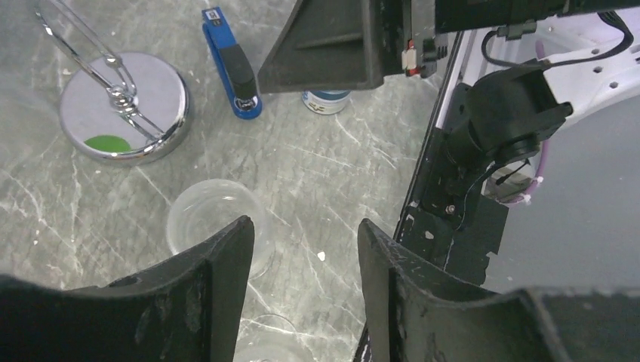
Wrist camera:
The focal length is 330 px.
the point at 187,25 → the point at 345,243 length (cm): 35.9
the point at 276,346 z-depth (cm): 34.3
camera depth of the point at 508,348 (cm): 3.8
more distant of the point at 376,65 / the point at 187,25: point at 187,25
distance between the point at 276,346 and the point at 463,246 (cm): 24.7
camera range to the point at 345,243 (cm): 38.4
